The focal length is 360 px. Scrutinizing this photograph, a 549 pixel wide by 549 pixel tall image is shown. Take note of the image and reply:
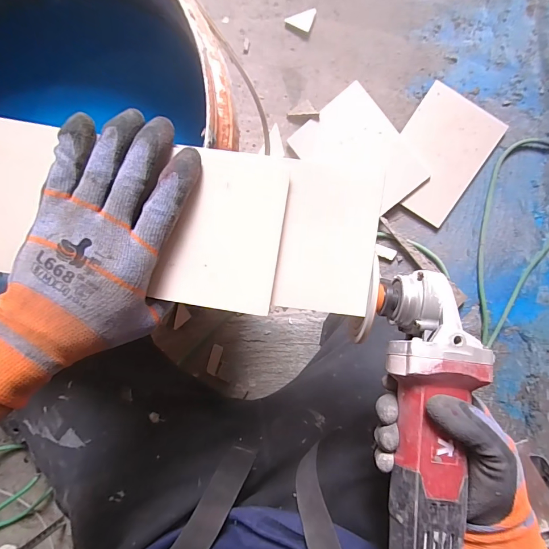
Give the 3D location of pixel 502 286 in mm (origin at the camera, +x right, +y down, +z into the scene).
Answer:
(390, 22, 589)

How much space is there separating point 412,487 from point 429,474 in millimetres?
16

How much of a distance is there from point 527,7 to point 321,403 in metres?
0.70

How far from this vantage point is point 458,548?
0.23 meters

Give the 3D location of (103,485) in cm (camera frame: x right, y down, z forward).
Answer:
(-17.1, 21.3, 35.8)

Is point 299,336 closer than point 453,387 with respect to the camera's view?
No

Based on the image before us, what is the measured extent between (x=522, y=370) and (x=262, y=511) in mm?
516

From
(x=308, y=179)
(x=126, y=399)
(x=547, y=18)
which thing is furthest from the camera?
(x=547, y=18)

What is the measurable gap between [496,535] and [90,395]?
1.288 ft

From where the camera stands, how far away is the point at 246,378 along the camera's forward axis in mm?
635

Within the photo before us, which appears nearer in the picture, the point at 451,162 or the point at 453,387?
the point at 453,387

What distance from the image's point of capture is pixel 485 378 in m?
0.25

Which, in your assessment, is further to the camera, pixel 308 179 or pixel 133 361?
pixel 133 361

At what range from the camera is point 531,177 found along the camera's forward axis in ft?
1.91

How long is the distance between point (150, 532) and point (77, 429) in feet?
0.41

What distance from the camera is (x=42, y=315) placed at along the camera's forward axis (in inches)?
8.96

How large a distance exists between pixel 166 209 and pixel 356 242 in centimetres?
13.4

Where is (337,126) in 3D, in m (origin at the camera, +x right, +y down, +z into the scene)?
(0.105, -0.237, 0.592)

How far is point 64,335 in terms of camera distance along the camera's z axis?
0.23m

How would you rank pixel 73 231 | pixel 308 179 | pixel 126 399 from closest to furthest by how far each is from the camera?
1. pixel 73 231
2. pixel 308 179
3. pixel 126 399

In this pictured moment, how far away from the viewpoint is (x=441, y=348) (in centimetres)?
25.0

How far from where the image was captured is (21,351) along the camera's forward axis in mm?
220

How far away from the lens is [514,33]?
58.1 centimetres
